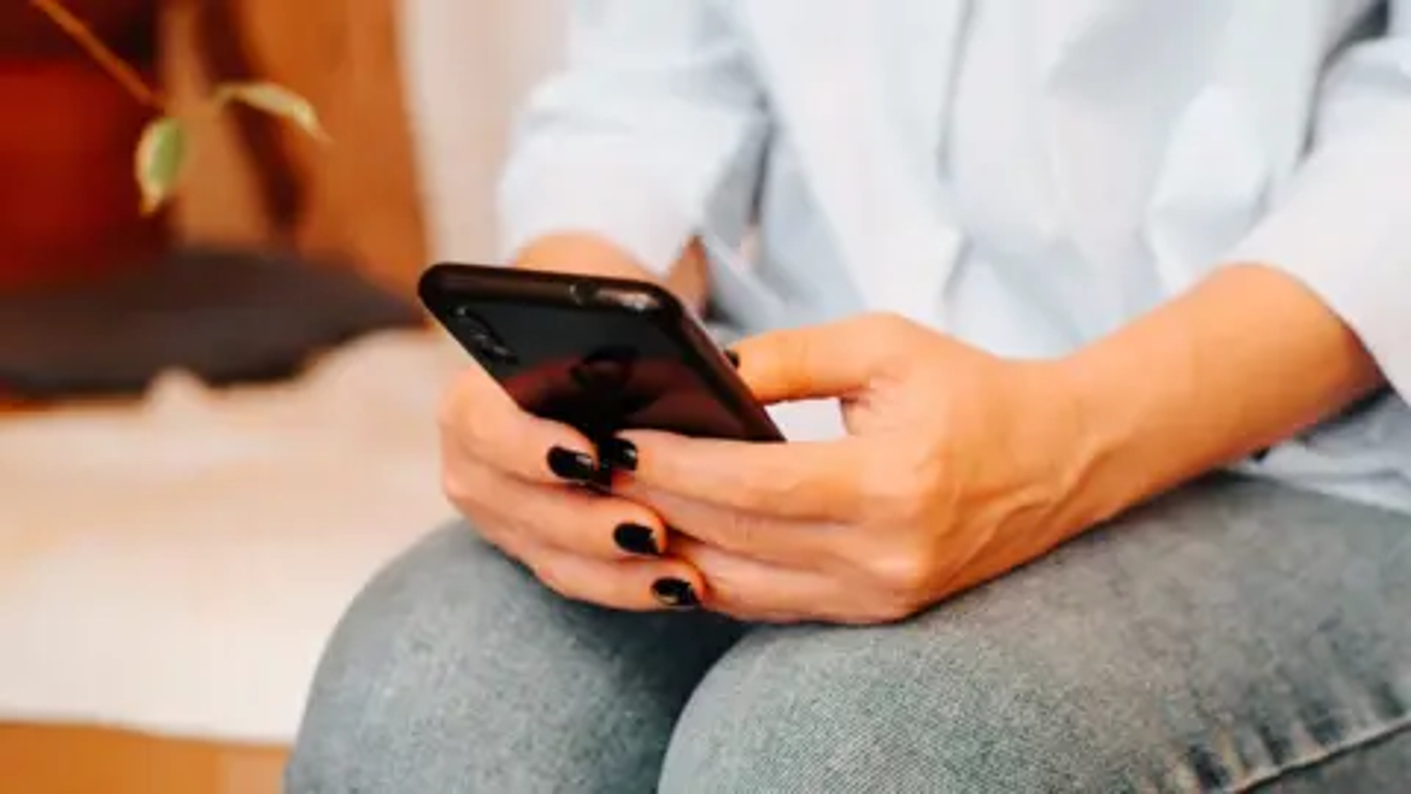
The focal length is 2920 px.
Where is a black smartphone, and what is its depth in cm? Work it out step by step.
Position in the image: (595, 351)
Endpoints: (421, 286), (783, 439)
Apparent size = sqrt((783 - 421)^2 + (439 - 286)^2) = 393 px
True size ≈ 11.5 cm
Distance = focal length * true size / apparent size = 2920 * 11.5 / 393 = 85.4 cm
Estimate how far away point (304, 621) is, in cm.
112.4
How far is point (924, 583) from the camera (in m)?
0.861
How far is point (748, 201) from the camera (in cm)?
114.7
